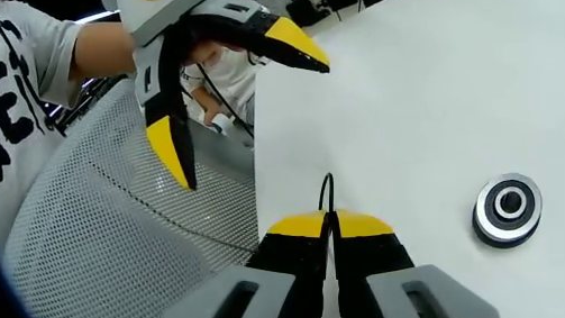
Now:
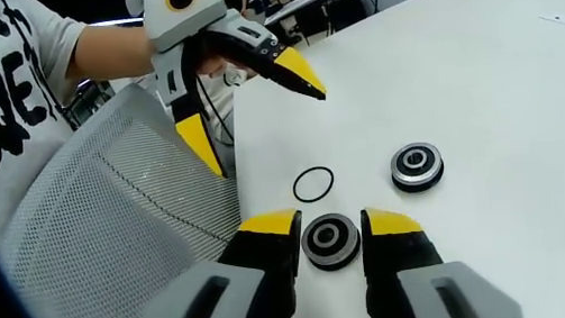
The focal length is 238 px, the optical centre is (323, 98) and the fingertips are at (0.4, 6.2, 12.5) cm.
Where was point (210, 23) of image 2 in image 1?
[192, 6]
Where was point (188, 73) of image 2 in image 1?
[166, 67]
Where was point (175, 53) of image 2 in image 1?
[156, 46]
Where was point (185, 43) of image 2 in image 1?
[166, 33]
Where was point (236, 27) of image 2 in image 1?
[222, 6]
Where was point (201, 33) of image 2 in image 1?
[185, 19]
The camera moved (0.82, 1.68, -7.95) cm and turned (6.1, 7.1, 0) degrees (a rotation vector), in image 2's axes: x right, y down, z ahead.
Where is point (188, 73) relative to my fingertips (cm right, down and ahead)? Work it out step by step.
Match in image 1: (166, 67)
Lens distortion: too large to triangulate
Depth by eye ≈ 17.4 cm
Right of the camera ≈ -11.2 cm
Down from the camera ≈ -2.1 cm
Offset = (right, down, depth) - fingertips = (-11.2, -2.1, 17.4) - (0.4, 6.2, 12.5) = (-11.6, -8.3, 4.9) cm
Is that point where the fingertips would close? no
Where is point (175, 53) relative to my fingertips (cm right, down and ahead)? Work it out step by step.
Match in image 1: (156, 46)
Lens distortion: too large to triangulate
Depth by eye ≈ 17.6 cm
Right of the camera ≈ -12.8 cm
Down from the camera ≈ -3.9 cm
Offset = (right, down, depth) - fingertips = (-12.8, -3.9, 17.6) - (0.4, 6.2, 12.5) = (-13.2, -10.1, 5.1) cm
Is that point where the fingertips would close? no
